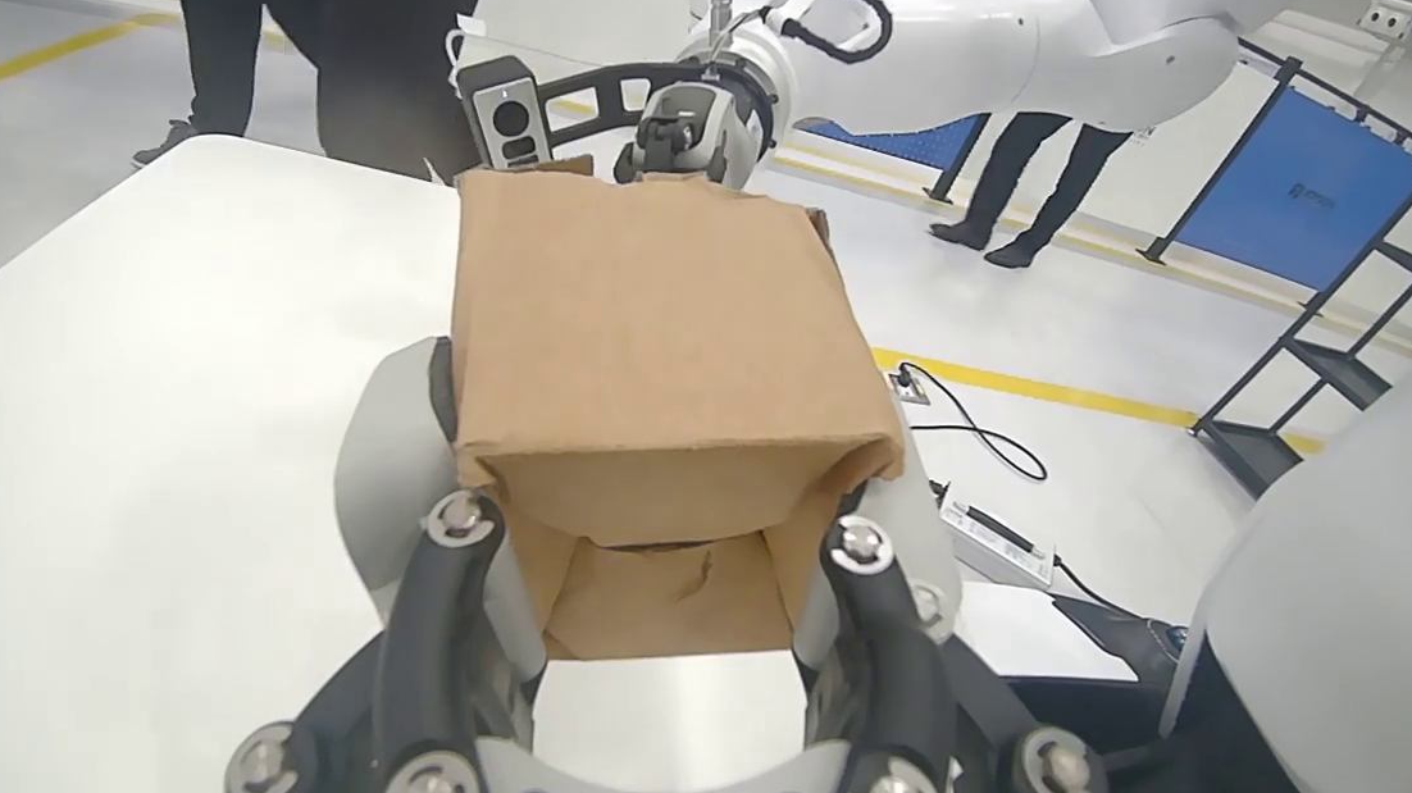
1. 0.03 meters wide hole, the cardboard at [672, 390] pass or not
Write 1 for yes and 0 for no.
0
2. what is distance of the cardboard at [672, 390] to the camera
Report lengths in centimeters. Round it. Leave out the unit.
10
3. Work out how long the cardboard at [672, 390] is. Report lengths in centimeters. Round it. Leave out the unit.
10
